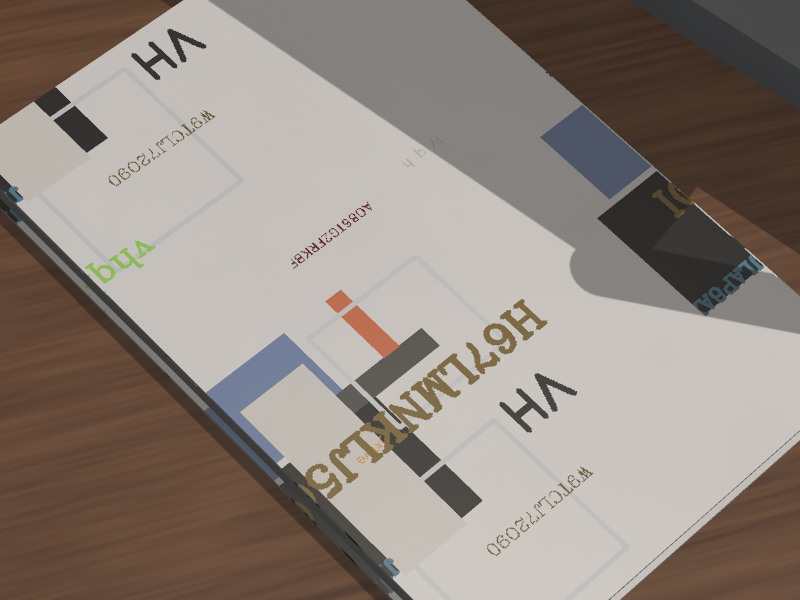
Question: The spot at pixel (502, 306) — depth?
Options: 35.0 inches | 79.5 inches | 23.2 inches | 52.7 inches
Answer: 23.2 inches

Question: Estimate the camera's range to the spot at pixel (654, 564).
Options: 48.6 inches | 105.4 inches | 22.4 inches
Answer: 22.4 inches

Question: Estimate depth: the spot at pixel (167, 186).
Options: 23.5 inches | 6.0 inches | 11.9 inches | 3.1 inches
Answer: 23.5 inches

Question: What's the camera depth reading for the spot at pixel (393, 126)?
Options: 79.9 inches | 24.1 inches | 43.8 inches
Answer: 24.1 inches

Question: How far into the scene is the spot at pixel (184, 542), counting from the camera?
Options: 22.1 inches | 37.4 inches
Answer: 22.1 inches

